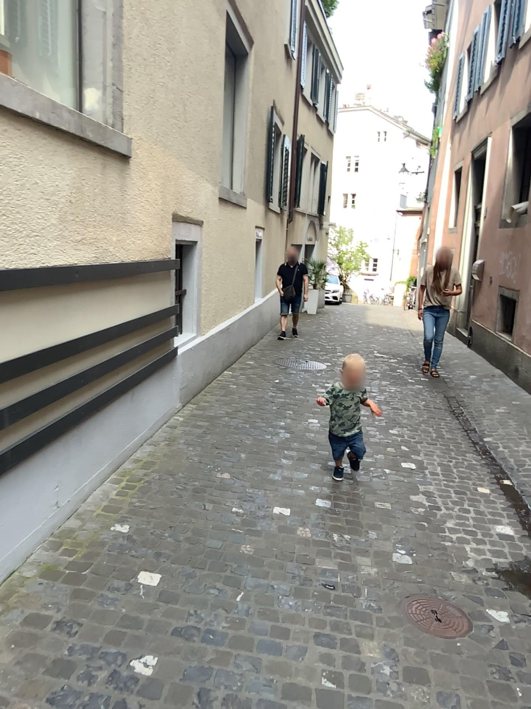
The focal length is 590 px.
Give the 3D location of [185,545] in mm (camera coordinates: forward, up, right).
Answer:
(2814, -951, -379)

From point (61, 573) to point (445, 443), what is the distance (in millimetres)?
3347

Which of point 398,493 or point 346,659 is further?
point 398,493

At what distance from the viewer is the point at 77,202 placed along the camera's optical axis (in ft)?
9.48

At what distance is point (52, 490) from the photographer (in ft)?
8.93

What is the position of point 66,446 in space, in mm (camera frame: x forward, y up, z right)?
(2867, -483, -966)

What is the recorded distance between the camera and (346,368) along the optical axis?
380 cm

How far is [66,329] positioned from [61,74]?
1543mm

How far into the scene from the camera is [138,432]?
12.8 ft

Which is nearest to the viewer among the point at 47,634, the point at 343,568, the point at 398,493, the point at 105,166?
the point at 47,634

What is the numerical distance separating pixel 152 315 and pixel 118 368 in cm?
70

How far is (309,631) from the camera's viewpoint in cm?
228

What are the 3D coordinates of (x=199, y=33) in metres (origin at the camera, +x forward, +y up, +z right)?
(4.88, 2.60, -0.54)

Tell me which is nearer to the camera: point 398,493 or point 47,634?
point 47,634

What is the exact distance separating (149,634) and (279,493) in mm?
1513

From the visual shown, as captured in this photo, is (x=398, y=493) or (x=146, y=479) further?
(x=398, y=493)

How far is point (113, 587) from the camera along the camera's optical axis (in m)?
2.40

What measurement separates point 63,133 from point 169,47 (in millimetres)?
1894

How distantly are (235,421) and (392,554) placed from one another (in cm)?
220

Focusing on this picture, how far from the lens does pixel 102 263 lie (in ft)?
10.6

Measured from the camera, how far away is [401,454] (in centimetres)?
451

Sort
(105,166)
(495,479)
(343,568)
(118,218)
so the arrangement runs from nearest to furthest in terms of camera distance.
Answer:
(343,568) → (105,166) → (118,218) → (495,479)

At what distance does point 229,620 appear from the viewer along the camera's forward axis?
2.29 m
